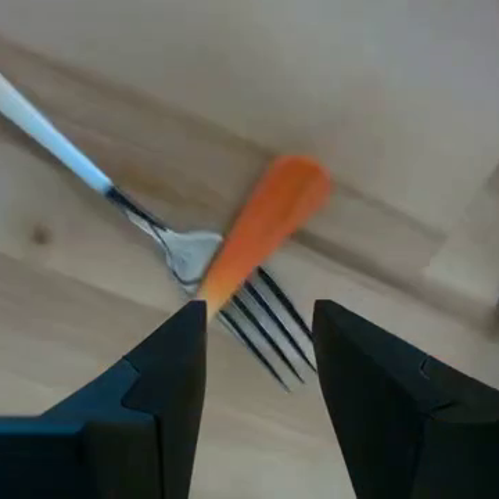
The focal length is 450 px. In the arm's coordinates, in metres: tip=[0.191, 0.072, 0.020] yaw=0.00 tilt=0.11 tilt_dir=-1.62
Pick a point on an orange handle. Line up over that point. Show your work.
Orange handle: pixel (258, 229)
Going straight down, the gripper lands at: (263, 262)
Error right in the picture ≈ -0.001 m
Error up in the picture ≈ 0.010 m
Picture right, in the arm's axes = (cos(yaw), sin(yaw)) = (cos(0.00), sin(0.00)) = (1.000, 0.000)
Picture up, in the arm's axes = (-sin(yaw), cos(yaw)) = (0.000, 1.000)
Move = error right × picture right + error up × picture up = -0.001 × (1.000, 0.000) + 0.010 × (0.000, 1.000) = (-0.001, 0.010) m
Target = tip + move = (0.191, 0.072) + (-0.001, 0.010) = (0.190, 0.082) m
Distance to move = √((-0.001)² + 0.010²) = 0.010 m
Lined up before the move (within 0.02 m)? 0.010 < 0.02, so yes
